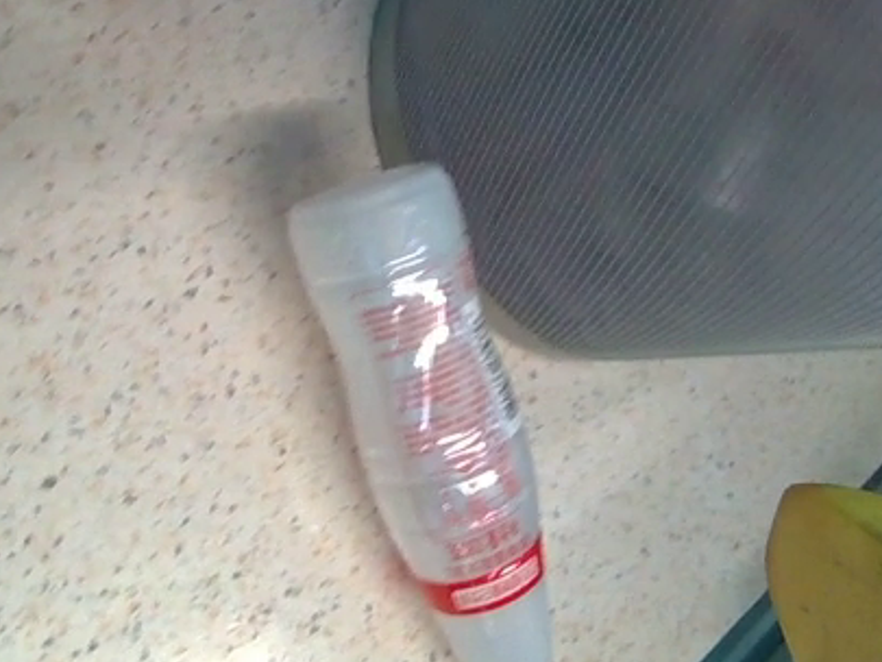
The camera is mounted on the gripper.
Would the gripper still be short of the labelled bottle seen at (382, 255) after advancing 30 cm in the direction it points? (yes/no)
=> no
Please check if the fingers are aligned to the labelled bottle seen at (382, 255) within 2 cm. (yes/no)
=> no
